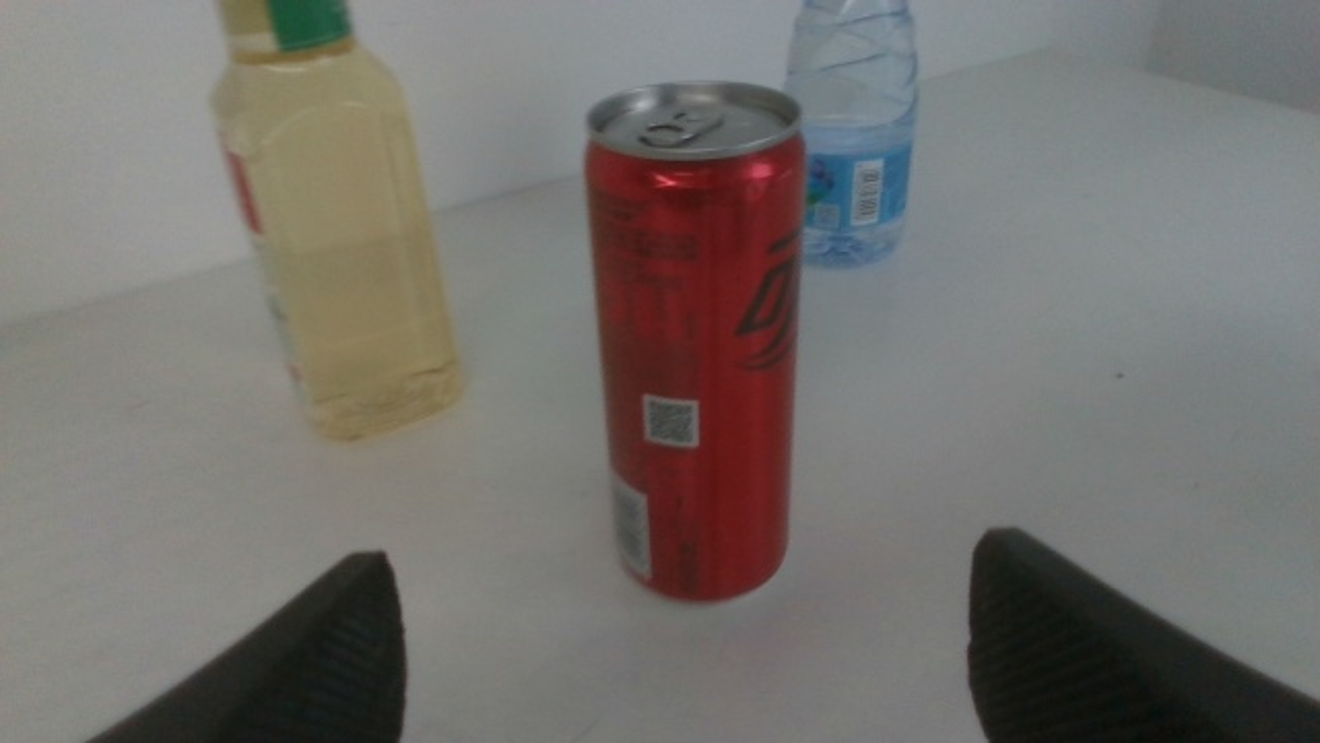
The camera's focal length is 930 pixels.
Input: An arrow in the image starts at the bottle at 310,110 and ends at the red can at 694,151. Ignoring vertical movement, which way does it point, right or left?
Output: right
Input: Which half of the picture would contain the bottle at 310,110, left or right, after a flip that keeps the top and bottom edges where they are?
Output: right
